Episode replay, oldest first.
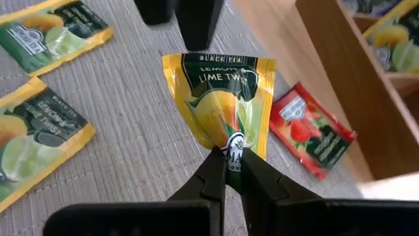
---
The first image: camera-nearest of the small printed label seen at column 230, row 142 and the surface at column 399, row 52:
the small printed label seen at column 230, row 142
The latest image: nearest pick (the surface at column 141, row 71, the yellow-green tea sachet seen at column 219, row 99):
the yellow-green tea sachet seen at column 219, row 99
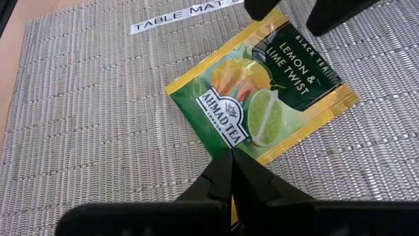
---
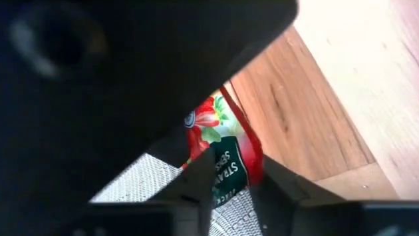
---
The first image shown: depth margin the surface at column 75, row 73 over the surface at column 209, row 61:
0.065 meters
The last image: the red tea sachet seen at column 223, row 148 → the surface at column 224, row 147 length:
0.001 meters
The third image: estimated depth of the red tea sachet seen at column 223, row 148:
0.090 meters
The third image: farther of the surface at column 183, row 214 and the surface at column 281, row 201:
the surface at column 281, row 201
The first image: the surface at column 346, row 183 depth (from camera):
0.182 meters
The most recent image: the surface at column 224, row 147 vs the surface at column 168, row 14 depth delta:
0.054 meters
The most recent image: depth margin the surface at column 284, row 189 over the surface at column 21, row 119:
0.030 meters
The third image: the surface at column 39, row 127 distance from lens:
0.035 meters
